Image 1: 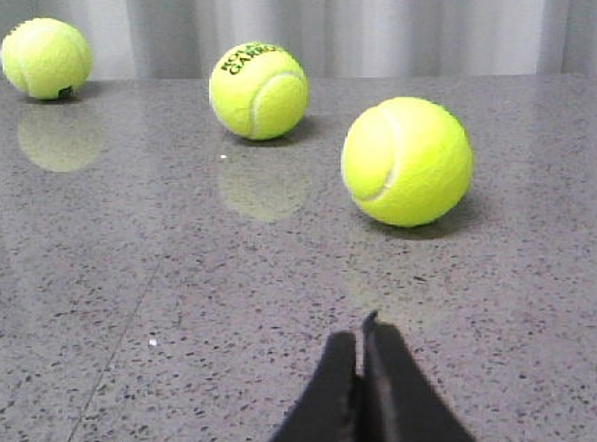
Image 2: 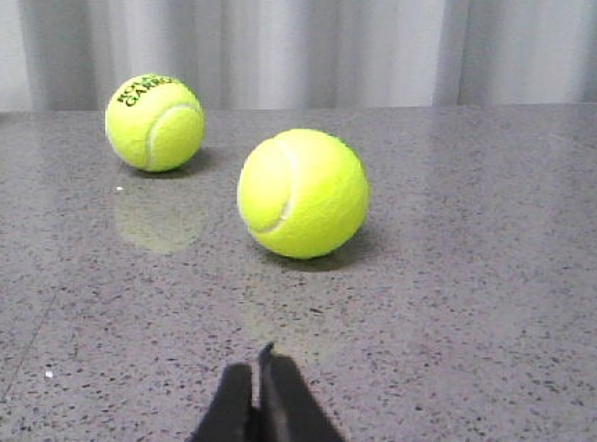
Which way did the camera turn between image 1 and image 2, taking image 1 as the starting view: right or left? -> right
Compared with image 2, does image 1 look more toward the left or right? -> left
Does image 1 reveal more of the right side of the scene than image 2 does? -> no
